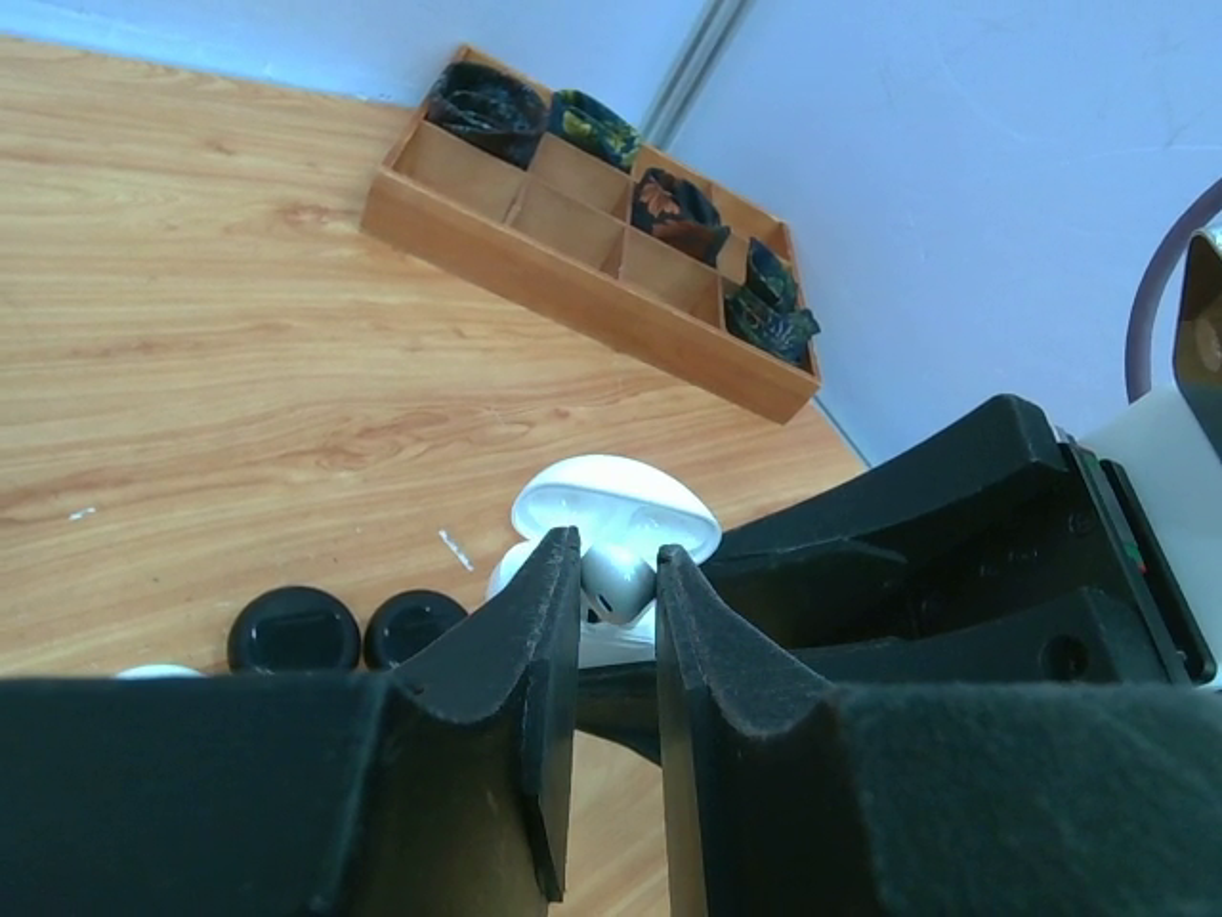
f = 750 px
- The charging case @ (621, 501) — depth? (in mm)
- 160 mm.
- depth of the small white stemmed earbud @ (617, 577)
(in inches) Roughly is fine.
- 6 in.
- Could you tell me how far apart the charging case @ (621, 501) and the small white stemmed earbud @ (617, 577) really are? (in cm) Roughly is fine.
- 2 cm.
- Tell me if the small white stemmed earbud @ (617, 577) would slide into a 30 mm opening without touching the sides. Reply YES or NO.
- YES.
